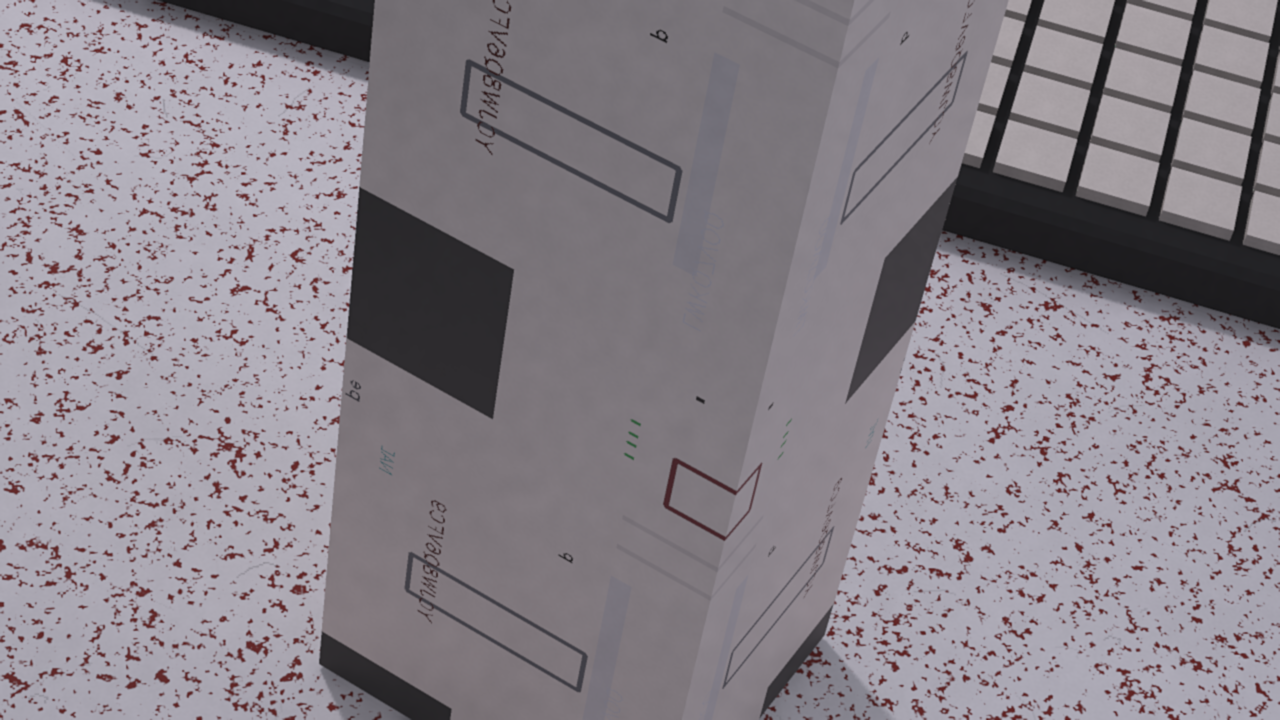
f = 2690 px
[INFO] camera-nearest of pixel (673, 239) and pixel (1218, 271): Pixel (673, 239)
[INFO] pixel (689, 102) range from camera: 36.3 cm
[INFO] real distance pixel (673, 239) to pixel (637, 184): 0.9 cm
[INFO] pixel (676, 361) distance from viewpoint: 39.3 cm
